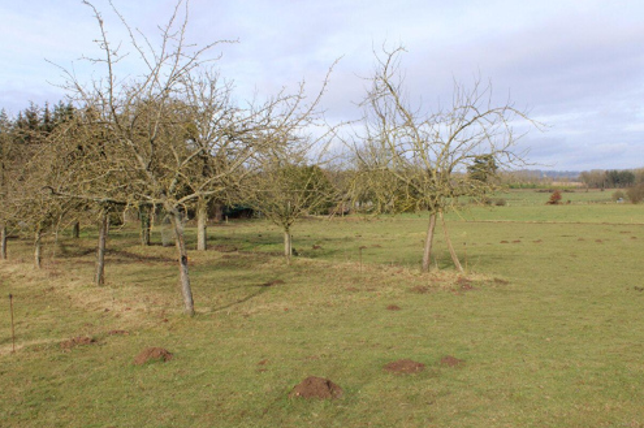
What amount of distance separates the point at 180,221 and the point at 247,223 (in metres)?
42.3

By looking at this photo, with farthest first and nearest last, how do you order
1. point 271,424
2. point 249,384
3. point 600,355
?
1. point 600,355
2. point 249,384
3. point 271,424

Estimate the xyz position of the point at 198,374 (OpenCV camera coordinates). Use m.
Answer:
(-1.88, 2.44, 7.47)

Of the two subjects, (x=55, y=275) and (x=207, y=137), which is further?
(x=55, y=275)

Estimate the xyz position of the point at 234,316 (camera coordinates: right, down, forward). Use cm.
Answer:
(-200, 236, 1122)

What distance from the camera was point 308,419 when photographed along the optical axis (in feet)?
19.2

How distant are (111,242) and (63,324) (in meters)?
22.1

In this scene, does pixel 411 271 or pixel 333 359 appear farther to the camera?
pixel 411 271

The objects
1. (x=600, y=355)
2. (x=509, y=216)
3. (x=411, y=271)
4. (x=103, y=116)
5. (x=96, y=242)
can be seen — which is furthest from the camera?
(x=509, y=216)

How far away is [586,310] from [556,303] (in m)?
0.88

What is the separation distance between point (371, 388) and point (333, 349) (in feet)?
6.34

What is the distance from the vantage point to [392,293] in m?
13.9

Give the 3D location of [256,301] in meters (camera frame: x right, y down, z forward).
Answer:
(-1.73, 2.32, 13.01)

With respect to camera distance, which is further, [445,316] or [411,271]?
[411,271]

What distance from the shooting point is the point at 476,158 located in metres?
15.8

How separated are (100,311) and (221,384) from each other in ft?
20.8

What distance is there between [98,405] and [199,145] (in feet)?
21.4

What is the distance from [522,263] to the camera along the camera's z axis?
21.2 m

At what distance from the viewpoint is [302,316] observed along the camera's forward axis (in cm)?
1131

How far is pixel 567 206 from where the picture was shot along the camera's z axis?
73.4 meters

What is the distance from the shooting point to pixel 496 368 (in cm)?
763

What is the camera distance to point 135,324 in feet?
34.7

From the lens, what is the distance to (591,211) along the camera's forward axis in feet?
208
